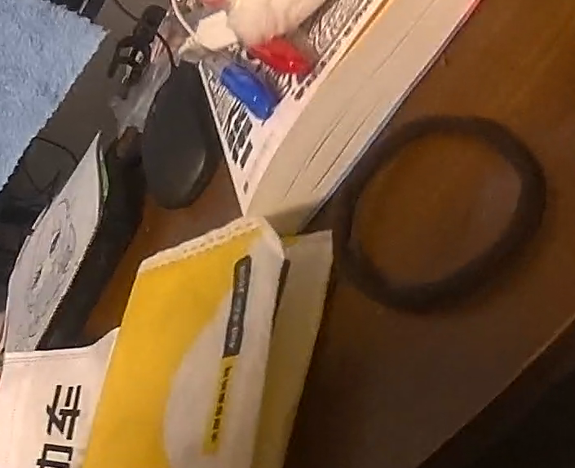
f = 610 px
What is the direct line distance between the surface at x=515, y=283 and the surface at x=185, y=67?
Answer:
~0.292 meters.
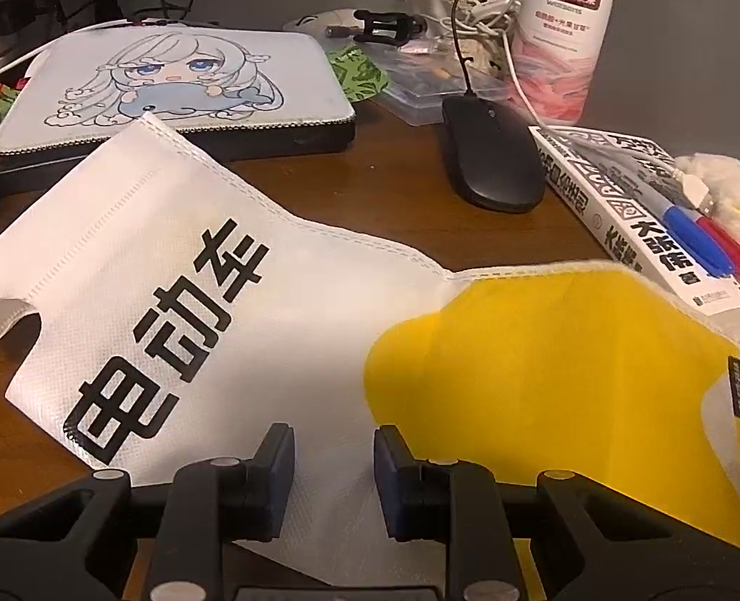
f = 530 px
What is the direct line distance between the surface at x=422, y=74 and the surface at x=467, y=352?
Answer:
~0.282 meters.
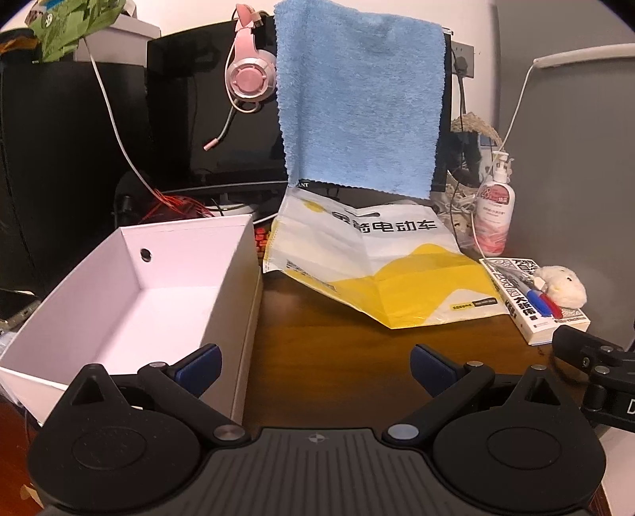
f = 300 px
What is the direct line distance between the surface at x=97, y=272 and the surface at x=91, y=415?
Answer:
~0.335 meters.
